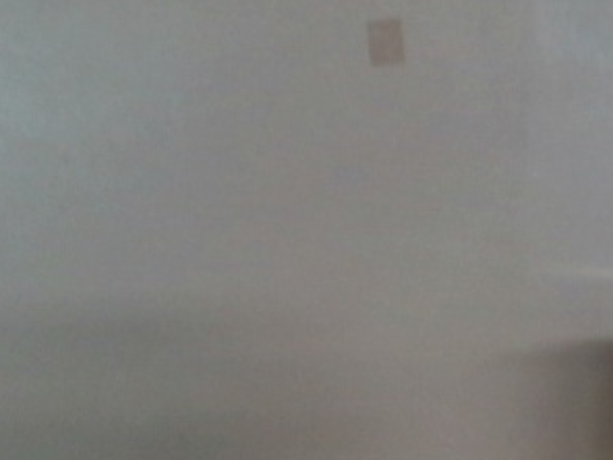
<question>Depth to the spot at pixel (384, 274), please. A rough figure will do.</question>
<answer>Somewhere near 0.57 m.</answer>
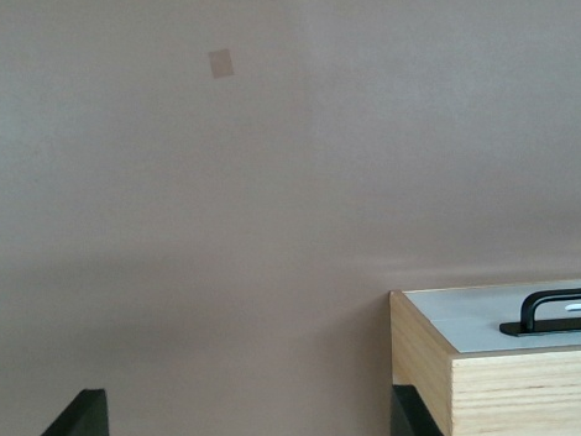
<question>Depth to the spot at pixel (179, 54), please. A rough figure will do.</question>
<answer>Somewhere near 0.54 m.</answer>
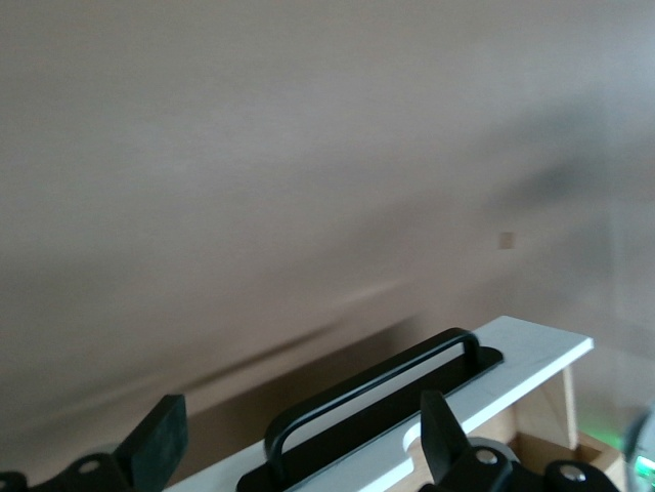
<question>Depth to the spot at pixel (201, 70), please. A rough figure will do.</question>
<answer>Somewhere near 0.32 m.</answer>
